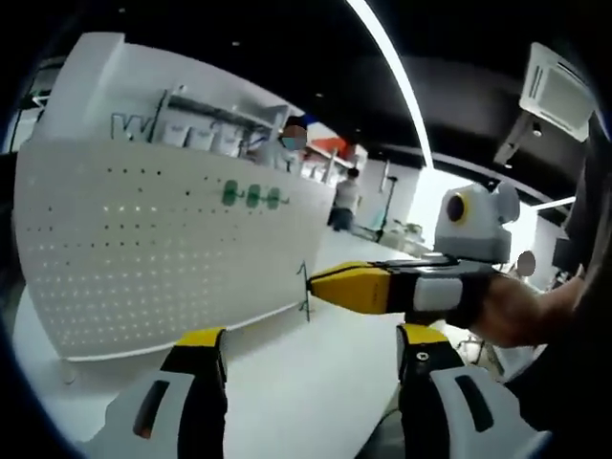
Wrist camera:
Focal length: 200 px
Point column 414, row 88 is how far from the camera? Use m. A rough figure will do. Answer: around 2.02 m
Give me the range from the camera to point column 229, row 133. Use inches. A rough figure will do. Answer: around 98 in
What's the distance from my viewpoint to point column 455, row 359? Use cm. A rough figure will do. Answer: around 6 cm
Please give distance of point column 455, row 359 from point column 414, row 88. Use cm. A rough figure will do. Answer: around 320 cm
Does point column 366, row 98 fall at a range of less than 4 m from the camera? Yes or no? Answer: yes
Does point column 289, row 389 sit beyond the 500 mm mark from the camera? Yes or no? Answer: no
